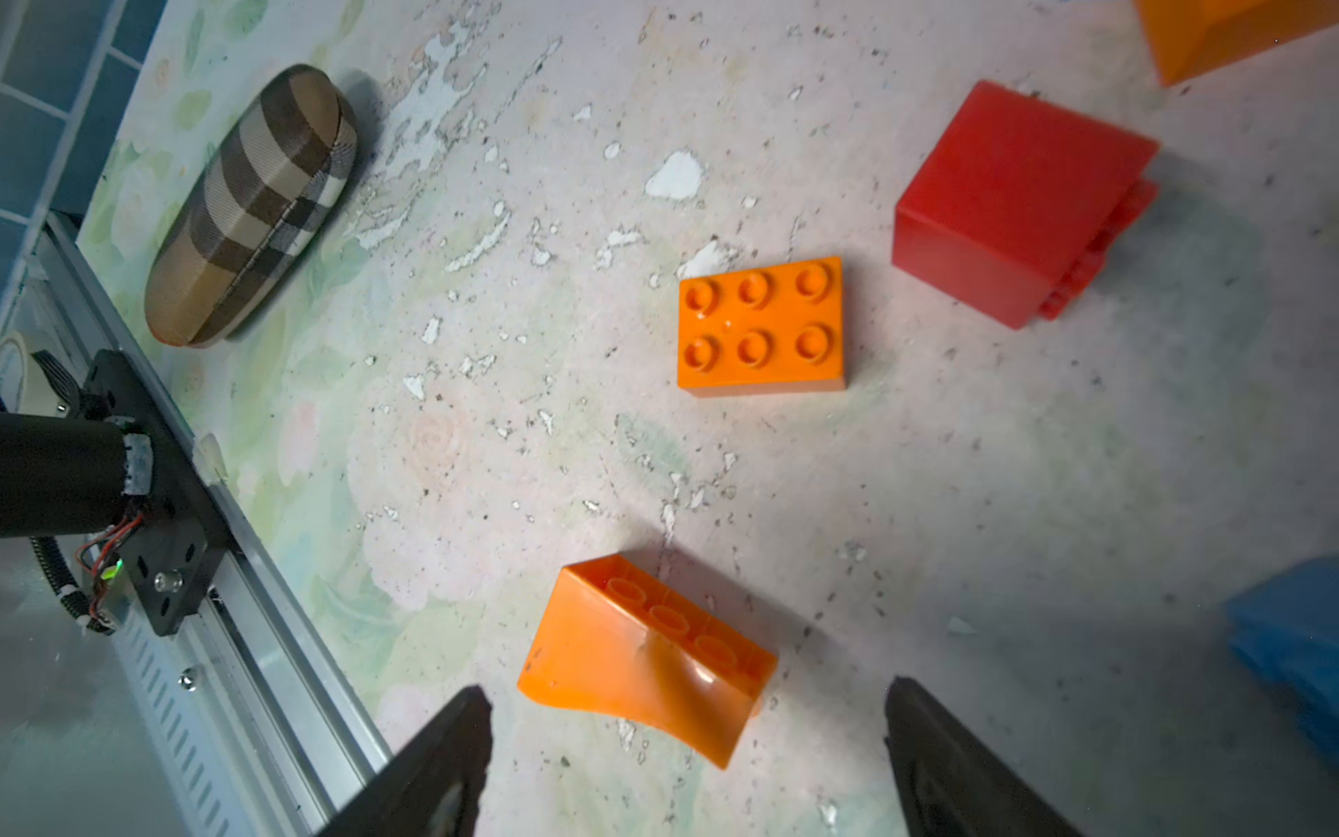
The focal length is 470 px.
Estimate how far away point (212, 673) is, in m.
0.26
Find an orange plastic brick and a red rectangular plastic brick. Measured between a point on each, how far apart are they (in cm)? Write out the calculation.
Orange plastic brick: at (634, 655), depth ~ 12.8 cm
Red rectangular plastic brick: at (1025, 193), depth ~ 10.2 cm
Offset across the image ~ 13.6 cm
Depth offset = 12.8 - 10.2 = 2.6 cm
Straight-line distance = sqrt(offset across the image**2 + depth offset**2) = sqrt(13.6**2 + 2.6**2) = 13.8 cm
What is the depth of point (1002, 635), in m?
0.12
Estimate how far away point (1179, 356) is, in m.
0.11
